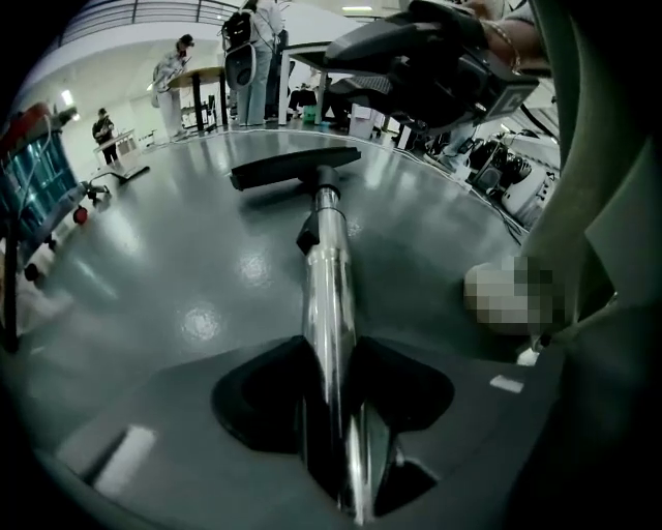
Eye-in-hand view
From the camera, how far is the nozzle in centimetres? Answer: 22
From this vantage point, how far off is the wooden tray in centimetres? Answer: not in the image
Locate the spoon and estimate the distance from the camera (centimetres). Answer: not in view
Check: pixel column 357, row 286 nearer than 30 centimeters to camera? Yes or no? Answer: yes
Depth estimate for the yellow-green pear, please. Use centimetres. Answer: no yellow-green pear in this image
